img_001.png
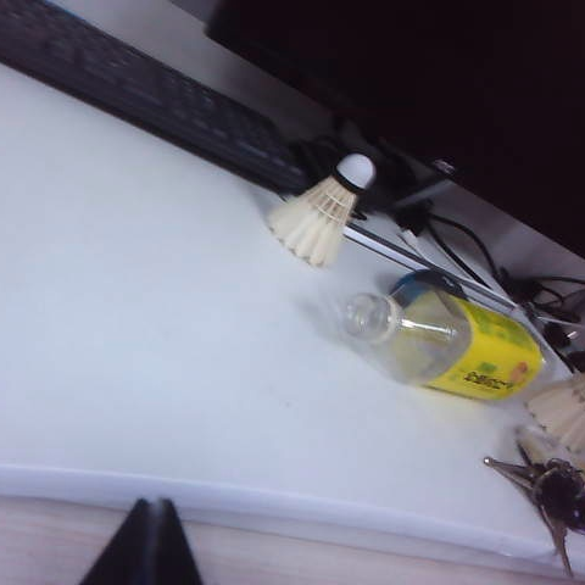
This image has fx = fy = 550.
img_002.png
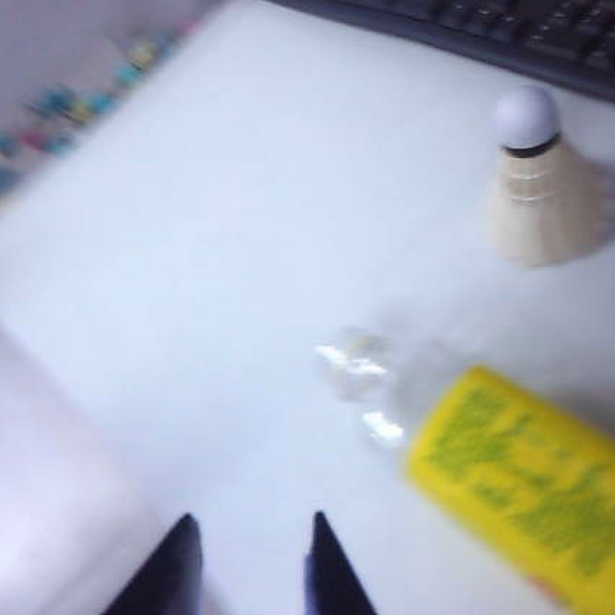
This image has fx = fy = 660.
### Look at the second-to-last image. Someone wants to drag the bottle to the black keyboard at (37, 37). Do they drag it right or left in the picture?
Left.

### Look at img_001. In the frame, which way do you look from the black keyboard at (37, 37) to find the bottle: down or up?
Down.

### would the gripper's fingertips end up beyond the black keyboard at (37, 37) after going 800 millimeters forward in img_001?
Yes.

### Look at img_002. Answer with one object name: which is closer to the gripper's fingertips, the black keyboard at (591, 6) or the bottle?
The bottle.

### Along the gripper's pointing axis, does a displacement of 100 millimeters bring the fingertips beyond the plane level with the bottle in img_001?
No.

